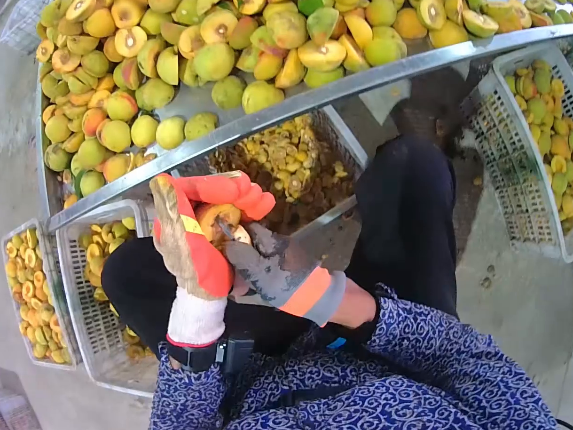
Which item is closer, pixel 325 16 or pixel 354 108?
pixel 325 16

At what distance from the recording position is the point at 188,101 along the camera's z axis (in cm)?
47.2

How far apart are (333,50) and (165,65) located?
27.0 centimetres

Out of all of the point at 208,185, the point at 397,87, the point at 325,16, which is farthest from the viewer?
the point at 397,87

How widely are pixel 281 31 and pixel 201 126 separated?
19.1 cm

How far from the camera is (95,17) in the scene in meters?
0.346

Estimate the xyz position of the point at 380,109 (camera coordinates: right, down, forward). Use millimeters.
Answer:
(284, -306, 789)

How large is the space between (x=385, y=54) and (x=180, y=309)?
1.416 feet

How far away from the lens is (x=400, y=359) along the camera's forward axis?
1.021ft

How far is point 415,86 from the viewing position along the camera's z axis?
77.5cm

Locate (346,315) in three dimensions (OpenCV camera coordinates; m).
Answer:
(0.066, 0.108, 0.295)

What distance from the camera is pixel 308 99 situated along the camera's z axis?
38.0 cm

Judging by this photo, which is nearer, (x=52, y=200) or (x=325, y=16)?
(x=325, y=16)

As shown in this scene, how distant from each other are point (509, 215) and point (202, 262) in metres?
0.864

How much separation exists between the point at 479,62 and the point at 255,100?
83.9 cm

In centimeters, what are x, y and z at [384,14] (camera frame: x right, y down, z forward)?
(17.1, -32.0, 37.0)

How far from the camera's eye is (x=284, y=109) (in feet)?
1.260

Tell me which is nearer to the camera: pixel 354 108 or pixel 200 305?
pixel 200 305

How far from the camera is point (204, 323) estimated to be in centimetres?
28.2

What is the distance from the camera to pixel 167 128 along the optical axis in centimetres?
44.0

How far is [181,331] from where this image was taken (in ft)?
0.913

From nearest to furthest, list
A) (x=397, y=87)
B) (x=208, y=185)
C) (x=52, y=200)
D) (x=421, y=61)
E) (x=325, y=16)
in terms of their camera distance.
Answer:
1. (x=208, y=185)
2. (x=325, y=16)
3. (x=421, y=61)
4. (x=52, y=200)
5. (x=397, y=87)

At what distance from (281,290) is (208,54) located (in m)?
0.349
